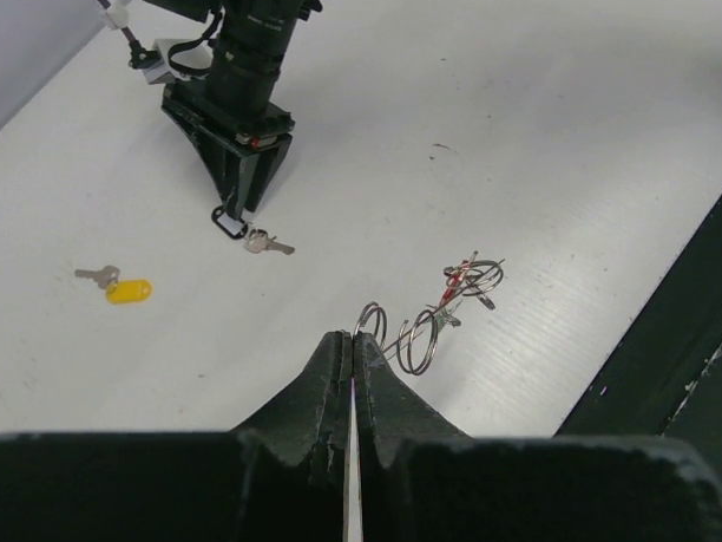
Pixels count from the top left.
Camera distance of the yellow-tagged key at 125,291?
51.9 cm
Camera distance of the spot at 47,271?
54.9 cm
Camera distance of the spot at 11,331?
53.3 cm
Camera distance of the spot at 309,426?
7.9 cm
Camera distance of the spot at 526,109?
50.3 cm
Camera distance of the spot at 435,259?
47.0 cm
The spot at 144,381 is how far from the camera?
48.3 cm
